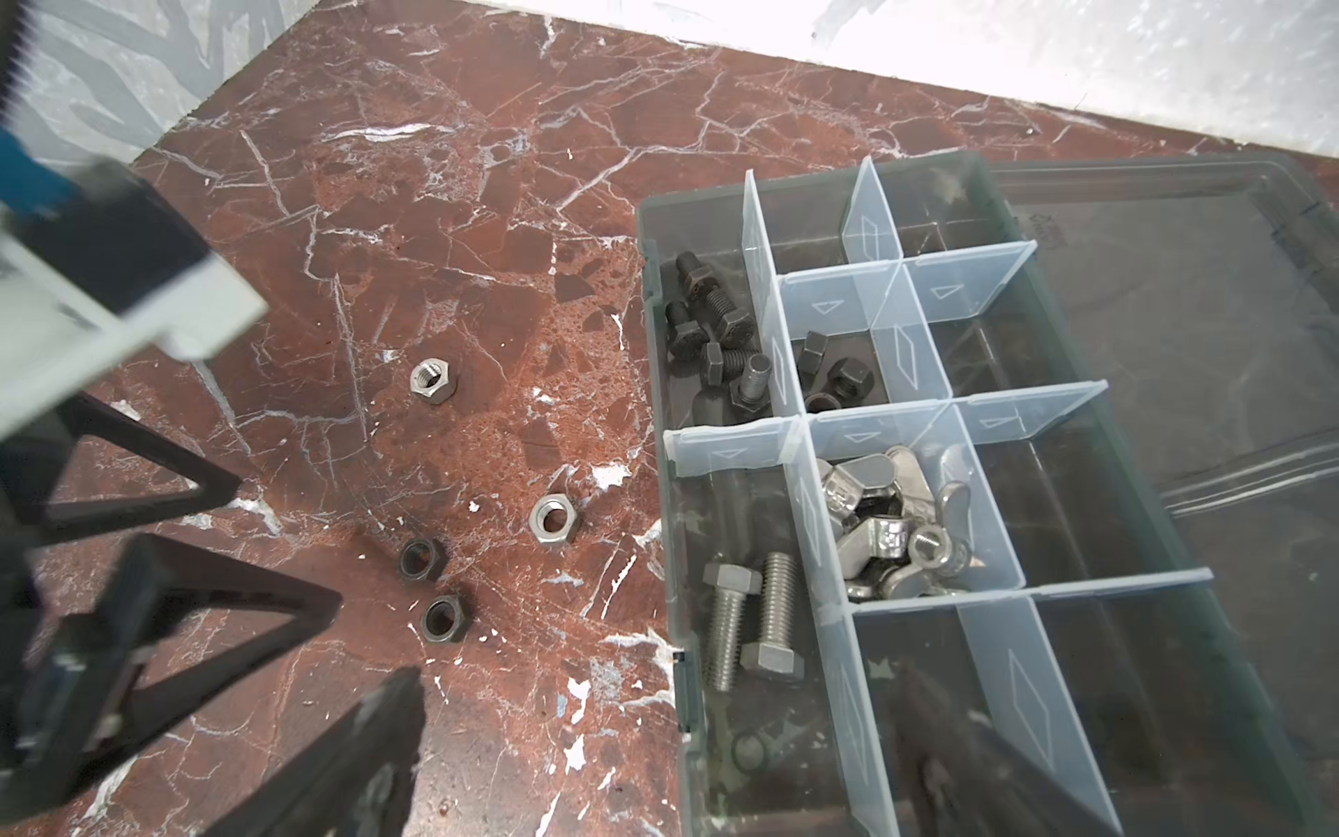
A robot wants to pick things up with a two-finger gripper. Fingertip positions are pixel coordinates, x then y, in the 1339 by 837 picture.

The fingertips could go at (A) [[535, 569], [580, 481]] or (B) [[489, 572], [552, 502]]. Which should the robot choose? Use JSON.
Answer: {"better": "A", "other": "finger_hits_object"}

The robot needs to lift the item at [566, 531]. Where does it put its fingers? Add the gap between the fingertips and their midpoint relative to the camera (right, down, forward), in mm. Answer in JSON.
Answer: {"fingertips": [[528, 560], [587, 489]], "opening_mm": 46, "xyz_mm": [-50, 52, 253]}

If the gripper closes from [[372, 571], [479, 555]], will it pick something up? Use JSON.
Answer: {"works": true}

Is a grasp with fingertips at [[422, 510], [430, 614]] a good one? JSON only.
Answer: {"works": false, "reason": "blocked"}

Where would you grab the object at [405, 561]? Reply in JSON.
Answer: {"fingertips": [[407, 603], [446, 518]]}

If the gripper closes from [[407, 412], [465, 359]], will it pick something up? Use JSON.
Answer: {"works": true}

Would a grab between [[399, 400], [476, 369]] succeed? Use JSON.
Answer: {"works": true}

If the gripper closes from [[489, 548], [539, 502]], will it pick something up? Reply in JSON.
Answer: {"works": false, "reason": "misses"}

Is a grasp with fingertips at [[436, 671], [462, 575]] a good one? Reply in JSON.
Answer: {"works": true}

